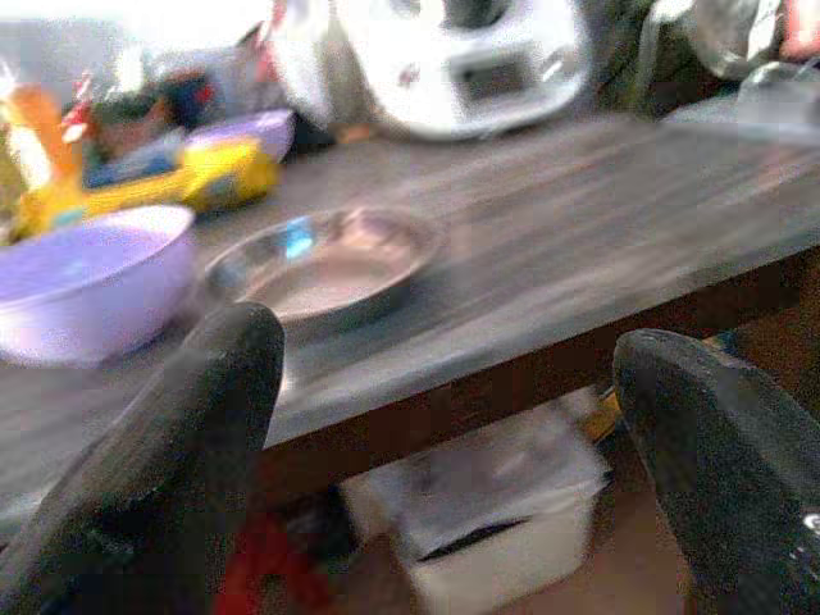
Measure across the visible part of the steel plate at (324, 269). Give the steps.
Real span: about 15.2 cm
Endpoints: (201, 285), (434, 256)
Apparent span = sqrt((434 - 201)^2 + (285 - 256)^2) = 235 px
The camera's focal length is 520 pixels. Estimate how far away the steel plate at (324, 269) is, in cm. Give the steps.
Distance = focal length * real span / apparent span = 520 * 15.2 / 235 = 33.6 cm
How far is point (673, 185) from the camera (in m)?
0.421
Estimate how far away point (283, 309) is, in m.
0.337
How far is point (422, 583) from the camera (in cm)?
76.4
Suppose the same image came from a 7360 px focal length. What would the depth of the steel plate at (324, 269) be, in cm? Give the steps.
Distance = focal length * real span / apparent span = 7360 * 15.2 / 235 = 476.1 cm
